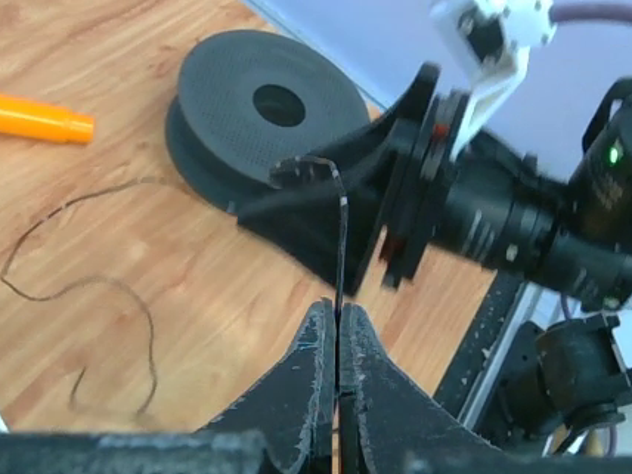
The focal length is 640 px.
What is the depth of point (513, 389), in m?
0.611
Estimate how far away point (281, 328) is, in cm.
57.8
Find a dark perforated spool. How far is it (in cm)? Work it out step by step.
Pixel: (269, 102)
Endpoints: (173, 158), (322, 56)
Apparent size = sqrt((322 - 173)^2 + (158 - 56)^2) = 181 px
Physical size: about 19.2 cm
Distance = focal length * physical size / apparent size = 640 * 19.2 / 181 = 67.9 cm
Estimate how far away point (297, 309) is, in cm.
59.4
